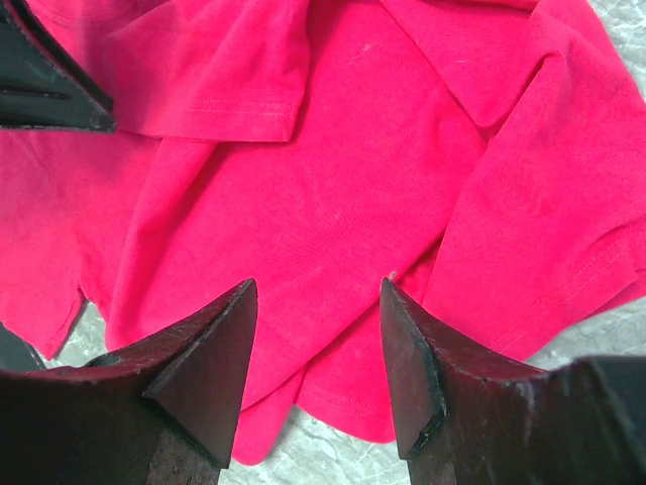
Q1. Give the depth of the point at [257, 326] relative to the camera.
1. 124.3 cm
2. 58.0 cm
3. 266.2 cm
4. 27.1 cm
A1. 4

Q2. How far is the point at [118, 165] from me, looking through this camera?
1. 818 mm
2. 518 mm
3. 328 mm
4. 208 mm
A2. 3

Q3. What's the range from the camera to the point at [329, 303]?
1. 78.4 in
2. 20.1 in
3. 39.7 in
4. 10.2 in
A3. 4

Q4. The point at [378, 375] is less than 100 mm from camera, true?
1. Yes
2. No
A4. 2

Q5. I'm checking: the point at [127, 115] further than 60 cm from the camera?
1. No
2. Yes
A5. 1

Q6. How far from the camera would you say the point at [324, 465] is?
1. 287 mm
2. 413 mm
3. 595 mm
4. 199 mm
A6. 1

